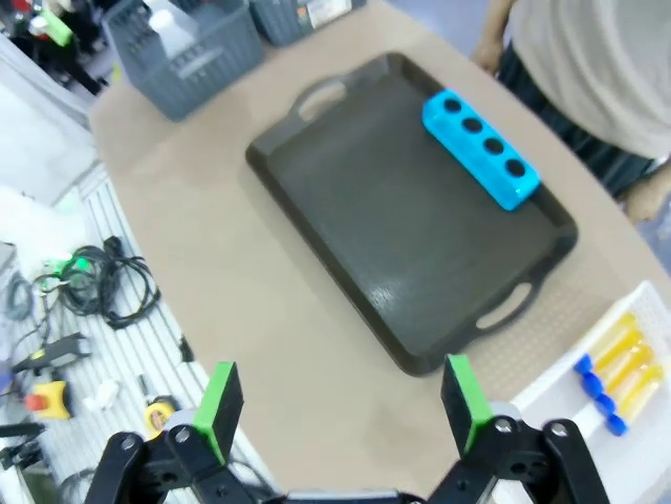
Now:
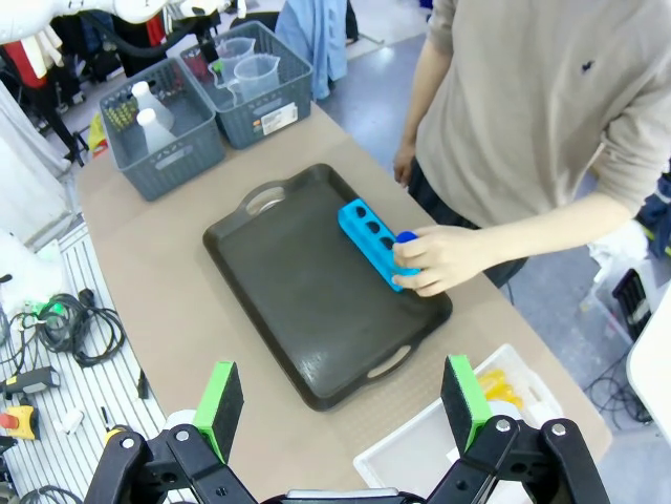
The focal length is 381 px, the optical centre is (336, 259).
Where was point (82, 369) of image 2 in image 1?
[114, 331]
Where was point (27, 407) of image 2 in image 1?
[58, 383]
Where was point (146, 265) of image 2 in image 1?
[176, 198]
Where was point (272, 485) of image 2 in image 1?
[353, 472]
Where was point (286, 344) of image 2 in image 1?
[367, 287]
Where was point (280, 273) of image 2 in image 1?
[351, 192]
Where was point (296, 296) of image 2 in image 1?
[375, 221]
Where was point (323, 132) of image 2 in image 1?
[385, 21]
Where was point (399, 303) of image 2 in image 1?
[513, 227]
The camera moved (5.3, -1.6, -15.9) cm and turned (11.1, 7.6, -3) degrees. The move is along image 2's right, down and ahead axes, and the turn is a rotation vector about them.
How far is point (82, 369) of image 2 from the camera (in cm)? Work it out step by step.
In image 1: (114, 331)
Lens distortion: too large to triangulate
Depth by eye ≈ 72.4 cm
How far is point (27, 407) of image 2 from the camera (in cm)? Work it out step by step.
In image 1: (58, 383)
Lens distortion: too large to triangulate
Depth by eye ≈ 63.7 cm
